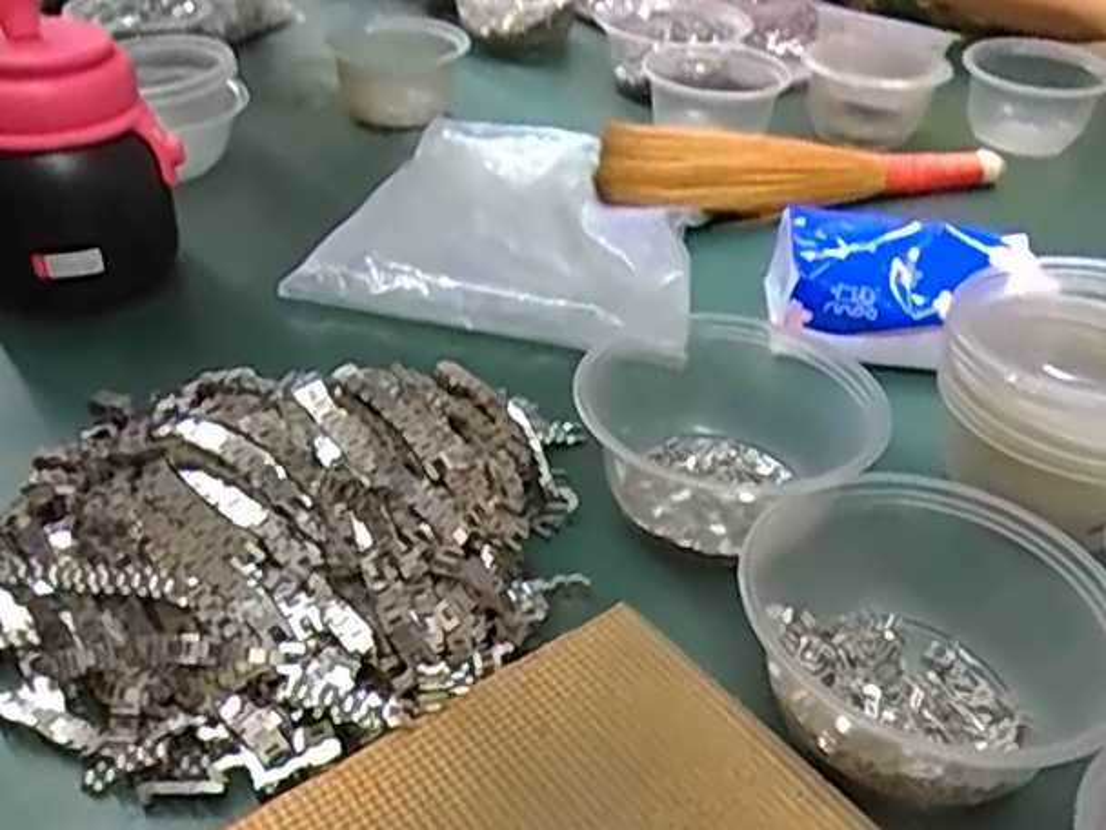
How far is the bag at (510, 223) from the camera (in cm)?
70.8
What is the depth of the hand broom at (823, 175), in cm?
75.5
